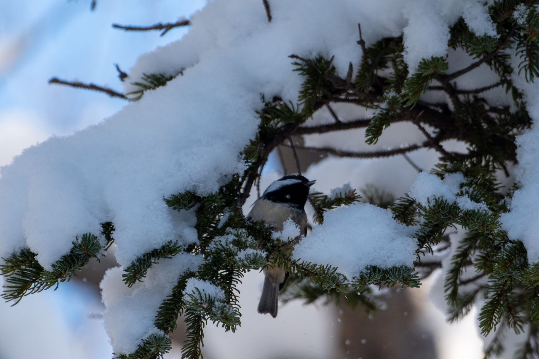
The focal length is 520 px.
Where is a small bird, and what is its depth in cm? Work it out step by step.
Pixel: (275, 216)
Endpoints: (266, 312), (289, 175)
Size in the image = sqrt((289 - 266)**2 + (312 - 175)**2) = 139 px
Actual size ~ 10.4 cm
Depth = focal length * actual size / size in the image = 520 * 10.4 / 139 = 38.9 cm
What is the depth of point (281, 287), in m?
0.397
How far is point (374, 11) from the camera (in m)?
0.308
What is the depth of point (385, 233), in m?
0.257
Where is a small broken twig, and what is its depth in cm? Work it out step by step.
Pixel: (154, 26)
Endpoints: (113, 27), (190, 24)
Size in the image = sqrt((190 - 113)**2 + (27 - 24)**2) = 77 px
Actual size ~ 5.6 cm
Depth = focal length * actual size / size in the image = 520 * 5.6 / 77 = 37.8 cm
